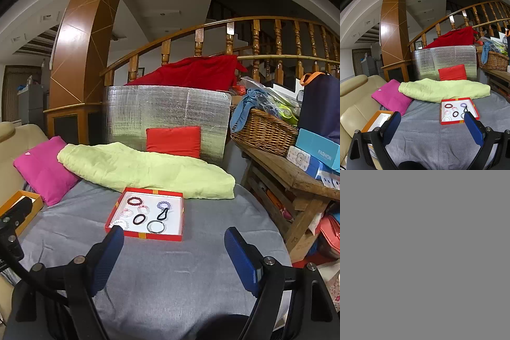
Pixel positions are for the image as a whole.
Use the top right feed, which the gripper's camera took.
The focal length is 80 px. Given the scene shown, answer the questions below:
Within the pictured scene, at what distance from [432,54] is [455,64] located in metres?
0.393

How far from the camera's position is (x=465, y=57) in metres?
1.053

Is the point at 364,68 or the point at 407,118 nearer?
the point at 407,118

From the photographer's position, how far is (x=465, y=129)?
1.232ft

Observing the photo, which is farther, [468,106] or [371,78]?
[371,78]

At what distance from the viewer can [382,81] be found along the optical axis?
3.575 ft

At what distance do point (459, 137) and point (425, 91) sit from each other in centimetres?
49.3

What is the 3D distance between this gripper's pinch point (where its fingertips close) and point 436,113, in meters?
0.502

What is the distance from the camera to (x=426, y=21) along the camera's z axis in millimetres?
3003

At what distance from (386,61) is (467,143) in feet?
4.433

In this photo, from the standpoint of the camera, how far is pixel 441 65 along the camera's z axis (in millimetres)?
1205

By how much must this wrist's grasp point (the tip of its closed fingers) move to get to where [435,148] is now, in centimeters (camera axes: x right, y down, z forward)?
(3.5, 28.2, 18.6)

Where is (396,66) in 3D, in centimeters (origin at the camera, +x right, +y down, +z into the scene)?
(-41.5, -27.6, 111.0)

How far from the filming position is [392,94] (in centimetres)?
72.5

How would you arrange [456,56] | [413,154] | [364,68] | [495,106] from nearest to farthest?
[413,154] < [495,106] < [456,56] < [364,68]

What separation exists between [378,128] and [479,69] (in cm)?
142.9

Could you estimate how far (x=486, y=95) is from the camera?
0.611 meters

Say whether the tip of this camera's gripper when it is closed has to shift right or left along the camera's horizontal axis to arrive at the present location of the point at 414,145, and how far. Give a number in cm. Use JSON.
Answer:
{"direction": "left", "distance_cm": 7.6}

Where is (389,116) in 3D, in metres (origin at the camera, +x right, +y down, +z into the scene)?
(-0.312, 0.264, 0.595)

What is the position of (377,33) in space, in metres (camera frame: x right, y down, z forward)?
(-2.324, -2.512, 2.766)

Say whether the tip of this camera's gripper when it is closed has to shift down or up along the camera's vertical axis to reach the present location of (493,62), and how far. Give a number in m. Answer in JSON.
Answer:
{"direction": "up", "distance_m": 0.318}

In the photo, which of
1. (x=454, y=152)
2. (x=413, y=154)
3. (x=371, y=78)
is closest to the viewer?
(x=454, y=152)

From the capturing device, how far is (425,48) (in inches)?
45.59

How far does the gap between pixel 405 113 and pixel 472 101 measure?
0.576 metres

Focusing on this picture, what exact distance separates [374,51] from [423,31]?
4407mm

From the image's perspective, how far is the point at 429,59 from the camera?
1.204 m

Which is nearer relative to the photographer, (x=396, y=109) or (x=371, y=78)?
(x=396, y=109)
